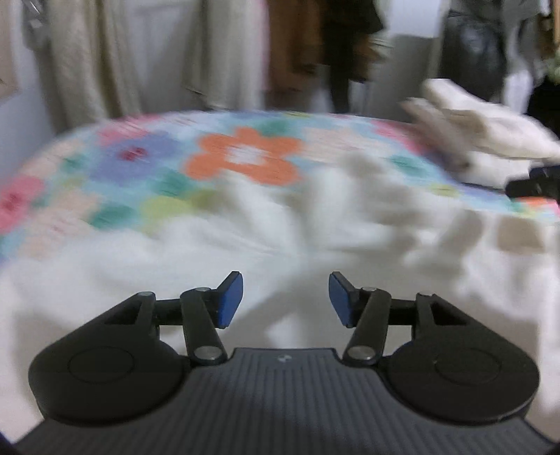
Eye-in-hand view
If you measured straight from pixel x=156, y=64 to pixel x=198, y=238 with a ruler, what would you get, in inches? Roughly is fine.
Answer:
42
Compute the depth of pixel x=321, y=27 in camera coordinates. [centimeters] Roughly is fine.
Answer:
57
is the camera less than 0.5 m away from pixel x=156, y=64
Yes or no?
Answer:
No
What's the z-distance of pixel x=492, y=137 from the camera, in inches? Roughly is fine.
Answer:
12
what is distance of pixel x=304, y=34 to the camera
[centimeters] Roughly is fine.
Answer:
58
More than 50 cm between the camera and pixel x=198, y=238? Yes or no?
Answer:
No
